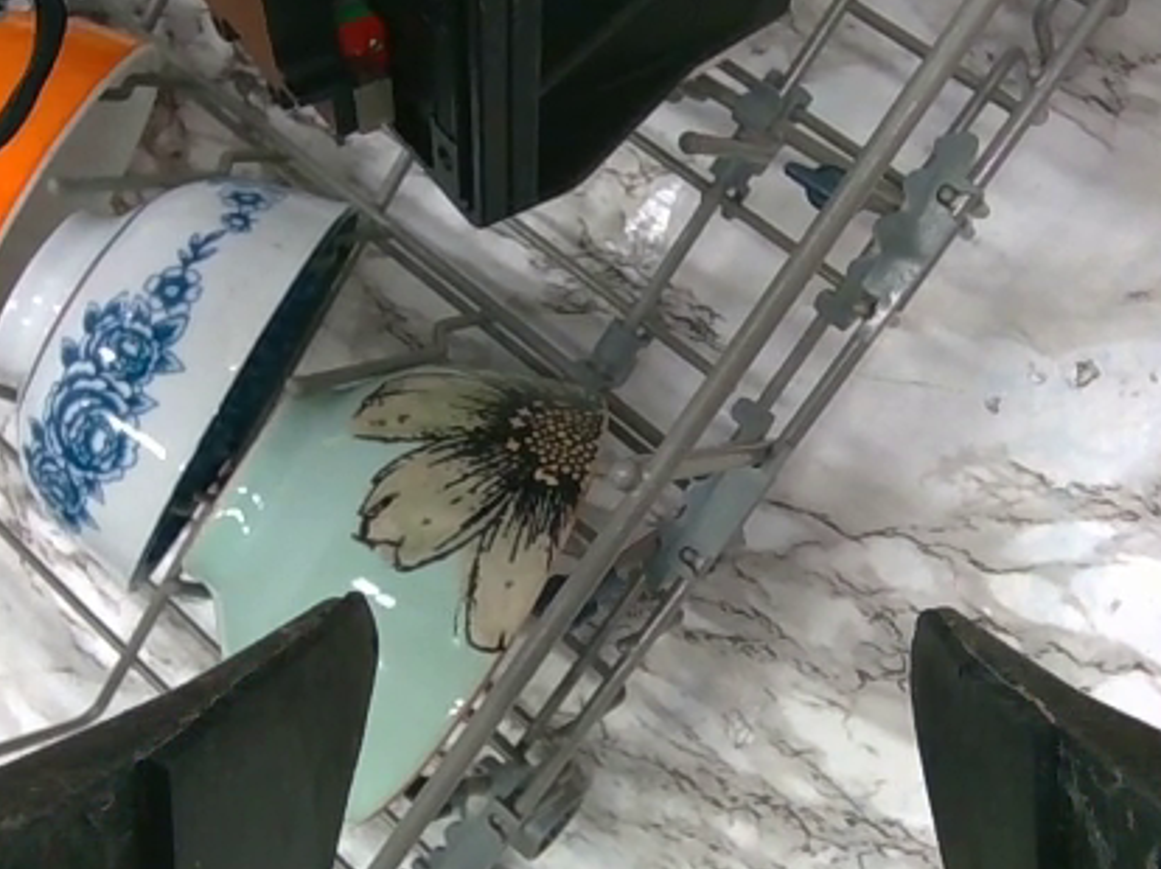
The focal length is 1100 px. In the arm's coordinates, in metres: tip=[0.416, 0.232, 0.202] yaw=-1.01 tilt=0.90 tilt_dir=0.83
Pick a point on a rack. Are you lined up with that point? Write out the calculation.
Rack: at (848, 217)
Where the gripper would land if it went straight down: (864, 545)
Error right in the picture ~ 0.026 m
Error up in the picture ~ 0.059 m
Picture right, in the arm's axes = (cos(yaw), sin(yaw)) = (cos(-1.01), sin(-1.01)) = (0.532, -0.847)
Picture up, in the arm's axes = (-sin(yaw), cos(yaw)) = (0.847, 0.532)
Move = error right * picture right + error up * picture up = 0.026 * (0.532, -0.847) + 0.059 * (0.847, 0.532) = (0.064, 0.009) m
Goal = tip + move = (0.416, 0.232) + (0.064, 0.009) = (0.480, 0.241) m
Length of the move = sqrt(0.064**2 + 0.009**2) = 0.065 m
Lined up (within 0.02 m)? 0.065 >= 0.02, so no
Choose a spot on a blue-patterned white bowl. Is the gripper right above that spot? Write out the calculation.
Blue-patterned white bowl: at (155, 326)
Where the gripper would land if it went straight down: (864, 545)
Error right in the picture ~ -0.135 m
Error up in the picture ~ 0.058 m
Picture right, in the arm's axes = (cos(yaw), sin(yaw)) = (cos(-1.01), sin(-1.01)) = (0.532, -0.847)
Picture up, in the arm's axes = (-sin(yaw), cos(yaw)) = (0.847, 0.532)
Move = error right * picture right + error up * picture up = -0.135 * (0.532, -0.847) + 0.058 * (0.847, 0.532) = (-0.023, 0.145) m
Goal = tip + move = (0.416, 0.232) + (-0.023, 0.145) = (0.393, 0.377) m
Length of the move = sqrt((-0.023)**2 + 0.145**2) = 0.147 m
Lined up (within 0.02 m)? 0.147 >= 0.02, so no
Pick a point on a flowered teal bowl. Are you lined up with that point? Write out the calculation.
Flowered teal bowl: at (419, 489)
Where the gripper would land if it went straight down: (864, 545)
Error right in the picture ~ -0.069 m
Error up in the picture ~ 0.020 m
Picture right, in the arm's axes = (cos(yaw), sin(yaw)) = (cos(-1.01), sin(-1.01)) = (0.532, -0.847)
Picture up, in the arm's axes = (-sin(yaw), cos(yaw)) = (0.847, 0.532)
Move = error right * picture right + error up * picture up = -0.069 * (0.532, -0.847) + 0.020 * (0.847, 0.532) = (-0.020, 0.069) m
Goal = tip + move = (0.416, 0.232) + (-0.020, 0.069) = (0.396, 0.301) m
Length of the move = sqrt((-0.020)**2 + 0.069**2) = 0.072 m
Lined up (within 0.02 m)? 0.072 >= 0.02, so no
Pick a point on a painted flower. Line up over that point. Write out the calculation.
Painted flower: at (492, 480)
Where the gripper would land if it went straight down: (864, 545)
Error right in the picture ~ -0.056 m
Error up in the picture ~ 0.021 m
Picture right, in the arm's axes = (cos(yaw), sin(yaw)) = (cos(-1.01), sin(-1.01)) = (0.532, -0.847)
Picture up, in the arm's axes = (-sin(yaw), cos(yaw)) = (0.847, 0.532)
Move = error right * picture right + error up * picture up = -0.056 * (0.532, -0.847) + 0.021 * (0.847, 0.532) = (-0.012, 0.059) m
Goal = tip + move = (0.416, 0.232) + (-0.012, 0.059) = (0.404, 0.291) m
Length of the move = sqrt((-0.012)**2 + 0.059**2) = 0.060 m
Lined up before the move (within 0.02 m)? 0.060 >= 0.02, so no
